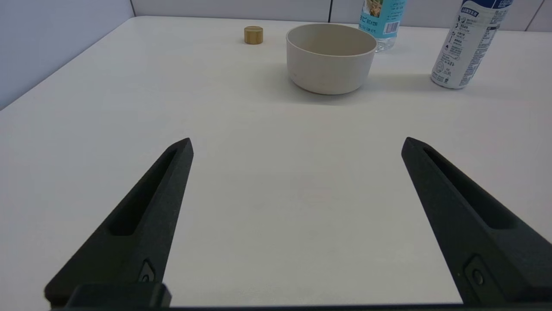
Question: With the gripper camera view in mind, would the bowl at (327, 74) be wider than 44 millimetres?
Answer: Yes.

Question: i want the bowl at (327, 74) where the cylinder at (253, 35) is. how far left/right, up/down and forward/back in camera terms? In mm, please.
Answer: Left by 96 millimetres, up by 104 millimetres, forward by 140 millimetres.

